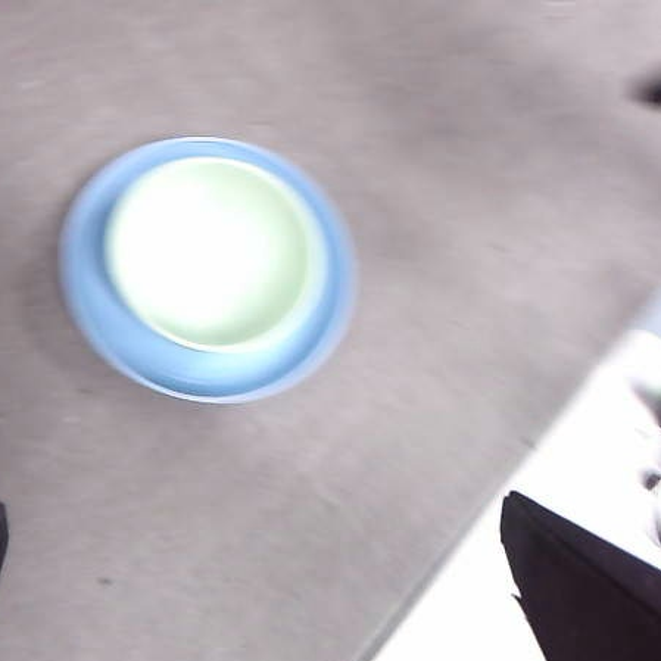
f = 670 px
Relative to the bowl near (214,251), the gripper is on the right.
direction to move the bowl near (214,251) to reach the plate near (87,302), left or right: left
